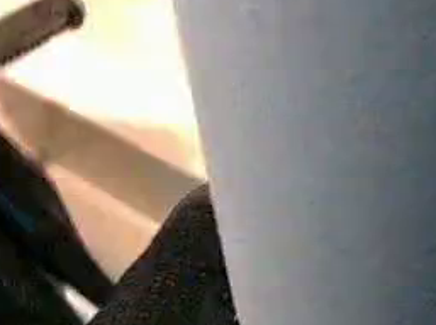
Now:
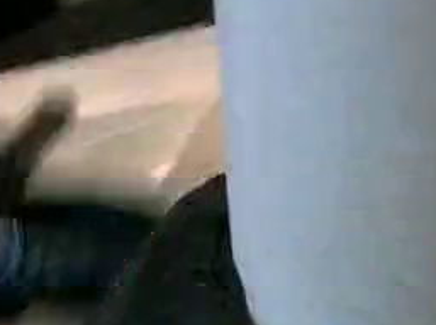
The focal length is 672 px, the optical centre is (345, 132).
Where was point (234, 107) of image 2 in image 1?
moved
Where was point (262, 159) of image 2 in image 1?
moved
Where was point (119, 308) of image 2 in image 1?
on the gripper
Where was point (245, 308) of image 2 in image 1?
on the gripper
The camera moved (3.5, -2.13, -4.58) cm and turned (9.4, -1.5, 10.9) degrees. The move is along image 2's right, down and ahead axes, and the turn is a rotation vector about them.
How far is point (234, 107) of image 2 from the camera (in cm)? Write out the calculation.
Match in image 1: it moved, so can't triangulate
Estimated depth ≈ 6.2 cm
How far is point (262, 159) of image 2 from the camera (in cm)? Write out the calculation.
Match in image 1: it moved, so can't triangulate
Estimated depth ≈ 6.0 cm
